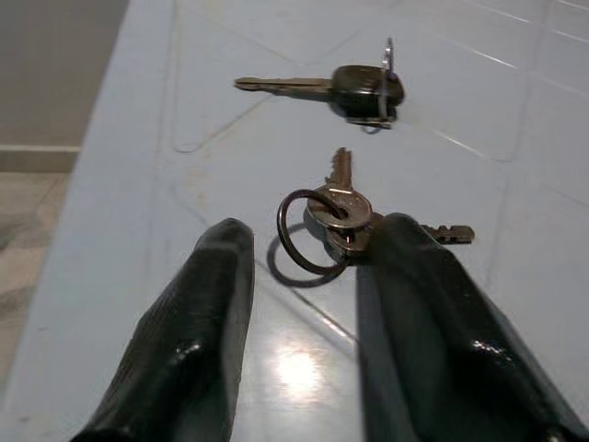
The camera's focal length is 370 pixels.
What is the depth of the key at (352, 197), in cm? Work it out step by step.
Physical size ≈ 1.8 cm
Edges: (326, 182), (371, 208)
Apparent size = √((371 - 326)² + (208 - 182)²) = 52 px
Depth = focal length × physical size / apparent size = 370 × 1.8 / 52 = 12.8 cm
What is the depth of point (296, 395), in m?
0.086
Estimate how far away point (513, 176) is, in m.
0.141
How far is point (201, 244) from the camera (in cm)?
9.2
